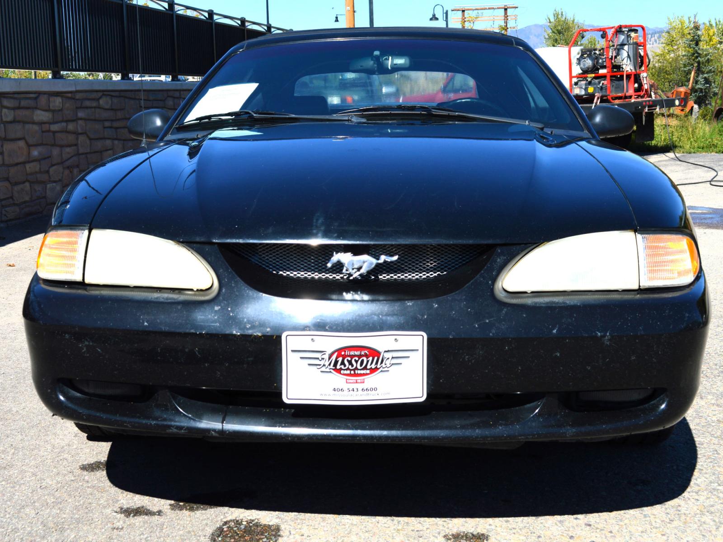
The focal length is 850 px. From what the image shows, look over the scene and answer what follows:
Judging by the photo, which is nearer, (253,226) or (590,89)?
(253,226)

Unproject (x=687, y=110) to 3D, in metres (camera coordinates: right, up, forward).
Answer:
(8.12, 3.99, 21.23)

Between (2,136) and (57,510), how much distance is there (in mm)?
5950

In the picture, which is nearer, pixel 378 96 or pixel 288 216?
pixel 288 216

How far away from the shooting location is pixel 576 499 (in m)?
2.32

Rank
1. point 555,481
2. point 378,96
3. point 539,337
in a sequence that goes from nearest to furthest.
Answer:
point 539,337 → point 555,481 → point 378,96

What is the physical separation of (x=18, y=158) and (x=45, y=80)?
3.31 ft

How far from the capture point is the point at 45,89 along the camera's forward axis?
831cm

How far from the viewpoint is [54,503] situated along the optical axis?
7.62ft

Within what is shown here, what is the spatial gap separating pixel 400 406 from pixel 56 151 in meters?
7.39

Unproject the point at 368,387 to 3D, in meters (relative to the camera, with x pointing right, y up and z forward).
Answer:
(0.02, -0.27, 1.96)

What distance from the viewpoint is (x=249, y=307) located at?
200 cm

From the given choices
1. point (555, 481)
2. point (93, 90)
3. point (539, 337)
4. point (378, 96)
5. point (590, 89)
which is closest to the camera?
point (539, 337)

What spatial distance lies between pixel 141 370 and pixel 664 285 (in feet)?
4.20

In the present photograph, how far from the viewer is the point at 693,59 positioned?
3759 cm

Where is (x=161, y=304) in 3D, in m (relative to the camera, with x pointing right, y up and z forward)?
(-0.48, -0.08, 2.04)

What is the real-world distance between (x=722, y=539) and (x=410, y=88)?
202 cm

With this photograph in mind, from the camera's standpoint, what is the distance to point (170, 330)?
200 centimetres

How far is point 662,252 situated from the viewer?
2.10m

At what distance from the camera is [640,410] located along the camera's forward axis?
2.07 meters

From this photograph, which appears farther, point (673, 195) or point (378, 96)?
point (378, 96)

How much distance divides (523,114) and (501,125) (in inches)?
9.9

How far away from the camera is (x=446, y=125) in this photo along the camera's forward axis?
293 cm
